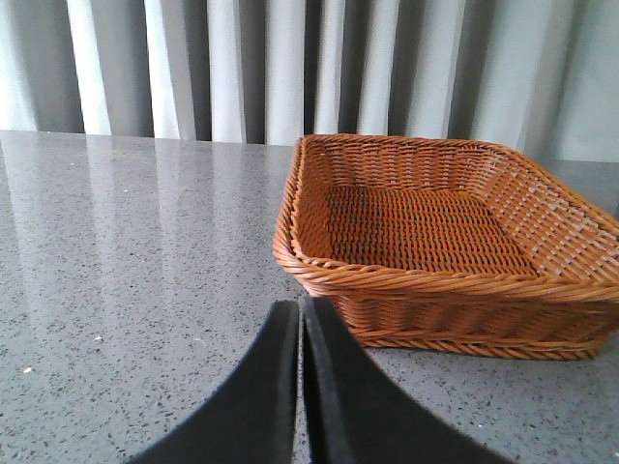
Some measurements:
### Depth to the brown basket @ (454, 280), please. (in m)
0.262 m

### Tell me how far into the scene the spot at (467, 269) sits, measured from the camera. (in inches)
15.8 in

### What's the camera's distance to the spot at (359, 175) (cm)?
55.2 cm

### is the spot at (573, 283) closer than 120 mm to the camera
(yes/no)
no

